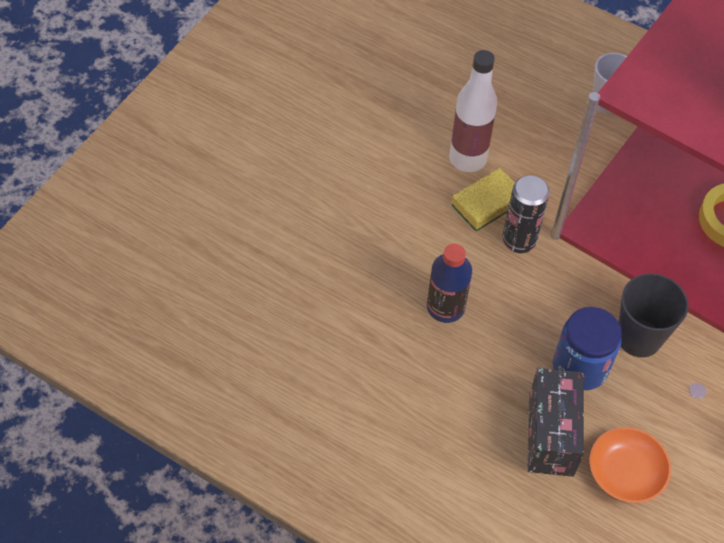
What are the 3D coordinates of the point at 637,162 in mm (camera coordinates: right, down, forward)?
(433, -171, 1969)

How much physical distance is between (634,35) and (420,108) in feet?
1.330

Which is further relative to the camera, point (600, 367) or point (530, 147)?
point (530, 147)

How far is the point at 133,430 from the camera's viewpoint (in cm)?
171.8

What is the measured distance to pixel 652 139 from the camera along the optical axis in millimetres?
1994

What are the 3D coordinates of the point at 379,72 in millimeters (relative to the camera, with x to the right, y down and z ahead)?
(29, -328, 2070)

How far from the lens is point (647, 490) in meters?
1.678

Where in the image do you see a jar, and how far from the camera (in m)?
(588,345), 1.681 m

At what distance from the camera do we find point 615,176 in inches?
76.88

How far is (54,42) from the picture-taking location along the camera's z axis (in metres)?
3.316

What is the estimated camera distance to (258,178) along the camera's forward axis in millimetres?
1947

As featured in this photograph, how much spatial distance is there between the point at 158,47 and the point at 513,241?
173.5 centimetres

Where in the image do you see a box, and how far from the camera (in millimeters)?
(556, 422), 1653 millimeters

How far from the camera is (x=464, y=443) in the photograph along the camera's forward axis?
171.6cm

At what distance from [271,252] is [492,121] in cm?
38.6

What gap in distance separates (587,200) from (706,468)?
1.489 feet

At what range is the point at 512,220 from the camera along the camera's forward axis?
5.984ft

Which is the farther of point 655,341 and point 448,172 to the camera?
point 448,172

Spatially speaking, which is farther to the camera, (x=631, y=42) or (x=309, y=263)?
(x=631, y=42)
